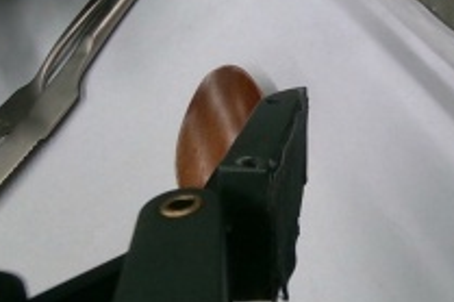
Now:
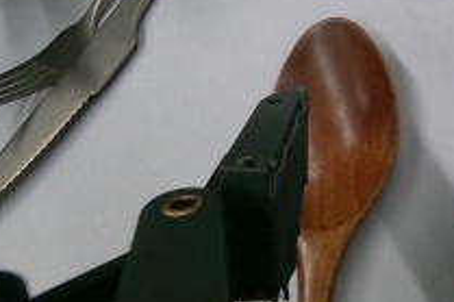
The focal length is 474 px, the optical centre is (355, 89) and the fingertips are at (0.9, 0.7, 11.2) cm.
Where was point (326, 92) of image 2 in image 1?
[222, 122]
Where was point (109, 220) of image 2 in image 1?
[56, 237]
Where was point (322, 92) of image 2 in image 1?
[219, 122]
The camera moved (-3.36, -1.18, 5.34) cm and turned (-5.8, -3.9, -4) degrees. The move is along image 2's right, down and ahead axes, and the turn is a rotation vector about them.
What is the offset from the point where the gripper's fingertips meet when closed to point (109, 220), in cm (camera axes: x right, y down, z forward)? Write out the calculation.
Same point in image 1: (56, 237)
Lens distortion: small
Corrected for the turn = (56, 237) rotated by (5.8, 3.9, 4) degrees = (98, 163)
Parallax in y = 163 - 220 = -57 px
Pixels from centre = 163 - 89 = 74 px
Depth = (focal length · move down - pixels from centre · move ahead) / parallax = (474 · (-1.18) - 74 · 5.34) / (-57) = (-559.32 - 395.16) / (-57) = -954.48 / (-57) = 16.7 cm
Right of the camera ≈ -8.8 cm
Down from the camera ≈ 4.7 cm
Offset = (right, down, depth) - fingertips = (-8.8, 4.7, 16.7) - (0.9, 0.7, 11.2) = (-9.7, 4.0, 5.5) cm
Between the fingers? no
